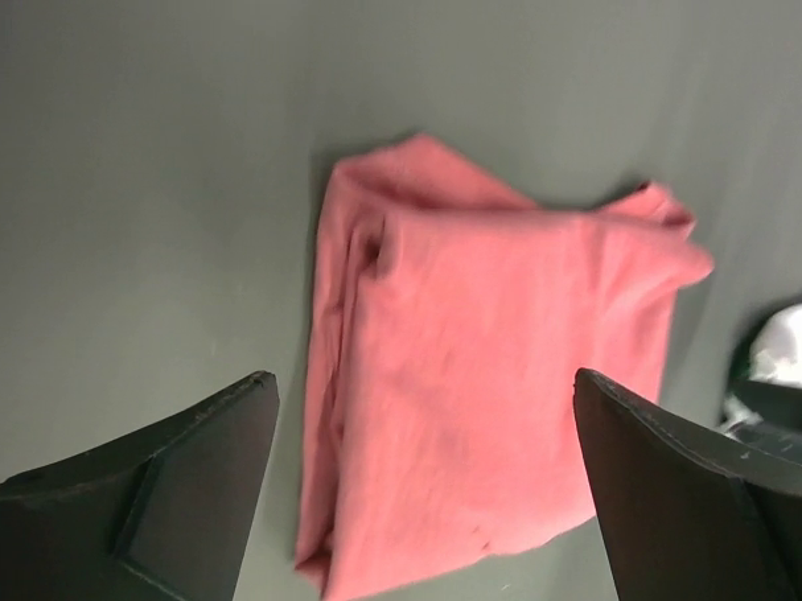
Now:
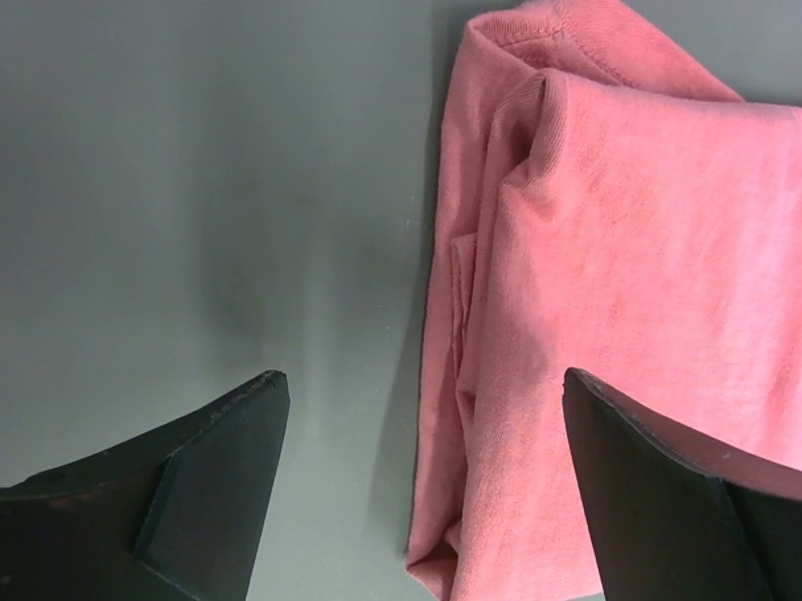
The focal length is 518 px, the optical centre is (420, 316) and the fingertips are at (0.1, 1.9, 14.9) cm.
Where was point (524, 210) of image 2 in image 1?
[375, 298]
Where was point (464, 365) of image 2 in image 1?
[336, 404]
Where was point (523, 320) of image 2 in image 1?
[378, 372]
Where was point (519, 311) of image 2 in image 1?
[375, 365]
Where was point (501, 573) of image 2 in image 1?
[365, 563]
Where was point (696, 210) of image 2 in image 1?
[501, 292]
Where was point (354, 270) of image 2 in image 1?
[251, 337]
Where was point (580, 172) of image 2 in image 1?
[414, 271]
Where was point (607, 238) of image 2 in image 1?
[437, 313]
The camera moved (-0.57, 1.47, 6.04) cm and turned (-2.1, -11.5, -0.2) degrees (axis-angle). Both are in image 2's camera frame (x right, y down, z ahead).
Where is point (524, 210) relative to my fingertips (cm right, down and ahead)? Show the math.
In image 1: (375, 298)
Lens distortion: small
With the camera's turn undone = (375, 298) rotated by (2.1, 11.5, 0.2) degrees = (479, 279)
Shift in y = 279 - 210 = 69 px
Pixels from centre = 279 - 316 = -37 px
Depth = (focal length * move down - pixels from centre * move ahead) / shift = (518 * 1.47 - (-37) * 6.04) / 69 = (761.46 - (-223.48)) / 69 = 984.94 / 69 = 14.3 cm
Right of the camera = (x - centre x) * depth / focal length = (524 - 420) * 14.3 / 518 = 2.9 cm
Down from the camera = (y - centre y) * depth / focal length = (210 - 316) * 14.3 / 518 = -2.9 cm
From the fingertips = (right, down, depth) - fingertips = (2.9, -2.9, 14.3) - (0.1, 1.9, 14.9) = (2.8, -4.8, -0.6) cm
Between the fingers? no
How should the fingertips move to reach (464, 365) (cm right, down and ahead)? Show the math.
In image 1: (336, 404)
Lens distortion: small
With the camera's turn undone = (336, 404) rotated by (2.1, 11.5, 0.2) degrees = (441, 383)
Shift in x = 441 - 464 = -23 px
Pixels from centre = 441 - 420 = 21 px
Depth = (focal length * move right - pixels from centre * move ahead) / shift = (518 * (-0.57) - 21 * 6.04) / (-23) = (-295.26 - 126.84) / (-23) = -422.1 / (-23) = 18.4 cm
Right of the camera = (x - centre x) * depth / focal length = (464 - 420) * 18.4 / 518 = 1.6 cm
Down from the camera = (y - centre y) * depth / focal length = (365 - 316) * 18.4 / 518 = 1.7 cm
From the fingertips = (right, down, depth) - fingertips = (1.6, 1.7, 18.4) - (0.1, 1.9, 14.9) = (1.5, -0.2, 3.5) cm
Between the fingers? no
